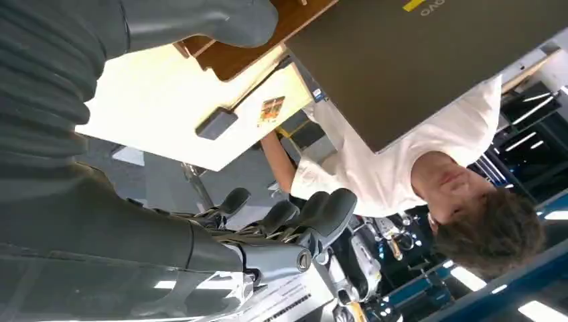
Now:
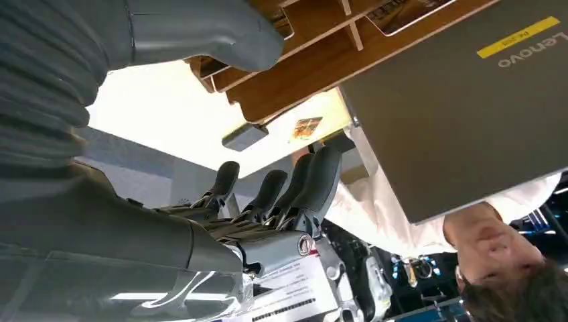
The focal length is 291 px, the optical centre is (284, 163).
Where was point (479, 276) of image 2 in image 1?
[447, 214]
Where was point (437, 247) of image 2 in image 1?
[409, 202]
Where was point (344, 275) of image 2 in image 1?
[333, 257]
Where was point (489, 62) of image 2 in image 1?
[414, 13]
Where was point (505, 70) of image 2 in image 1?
[428, 18]
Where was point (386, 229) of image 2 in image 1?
[361, 194]
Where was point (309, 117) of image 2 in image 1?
[273, 97]
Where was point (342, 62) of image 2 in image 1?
[292, 17]
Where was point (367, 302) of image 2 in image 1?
[359, 279]
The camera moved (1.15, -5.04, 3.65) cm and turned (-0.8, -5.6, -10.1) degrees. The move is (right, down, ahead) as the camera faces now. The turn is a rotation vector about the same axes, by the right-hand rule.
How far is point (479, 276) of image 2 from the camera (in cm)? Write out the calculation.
Same point in image 1: (447, 214)
Lens distortion: small
Corrected for the turn = (447, 214) rotated by (0.8, 5.6, 10.1) degrees = (474, 245)
Disparity in y = 245 - 276 = -31 px
Pixels from centre = 245 - 163 = 82 px
Depth = (focal length * move down - pixels from centre * move ahead) / disparity = (291 * (-5.04) - 82 * 3.65) / (-31) = (-1466.64 - 299.3) / (-31) = -1765.94 / (-31) = 57.0 cm
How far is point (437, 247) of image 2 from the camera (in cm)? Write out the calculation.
Same point in image 1: (409, 202)
Lens distortion: small
Corrected for the turn = (409, 202) rotated by (0.8, 5.6, 10.1) degrees = (435, 224)
Disparity in y = 224 - 247 = -23 px
Pixels from centre = 224 - 163 = 61 px
Depth = (focal length * move down - pixels from centre * move ahead) / disparity = (291 * (-5.04) - 61 * 3.65) / (-23) = (-1466.64 - 222.65) / (-23) = -1689.29 / (-23) = 73.4 cm
